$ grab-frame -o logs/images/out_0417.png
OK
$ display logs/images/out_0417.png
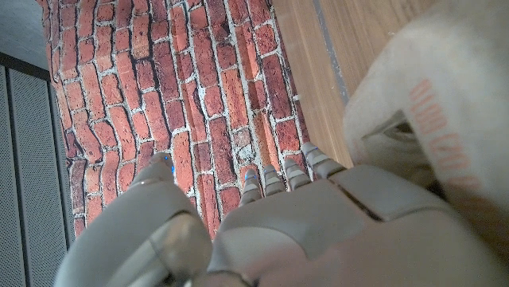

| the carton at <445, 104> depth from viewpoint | 1.9 inches |
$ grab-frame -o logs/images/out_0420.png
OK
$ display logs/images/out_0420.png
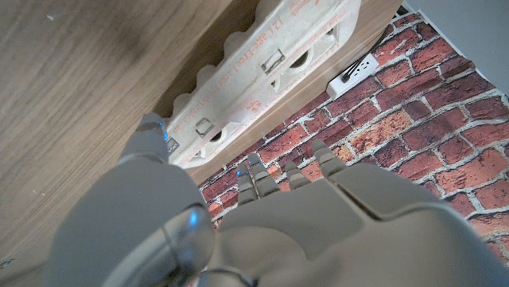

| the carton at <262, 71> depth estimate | 6.7 inches |
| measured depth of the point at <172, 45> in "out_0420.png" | 6.7 inches |
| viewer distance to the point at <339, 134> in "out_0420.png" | 24.4 inches |
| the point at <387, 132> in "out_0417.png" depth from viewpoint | 3.4 inches |
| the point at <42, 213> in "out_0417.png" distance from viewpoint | 41.8 inches |
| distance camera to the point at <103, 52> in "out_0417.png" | 24.2 inches |
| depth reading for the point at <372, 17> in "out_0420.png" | 14.1 inches |
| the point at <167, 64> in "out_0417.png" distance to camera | 23.4 inches |
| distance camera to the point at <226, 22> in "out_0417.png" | 23.5 inches |
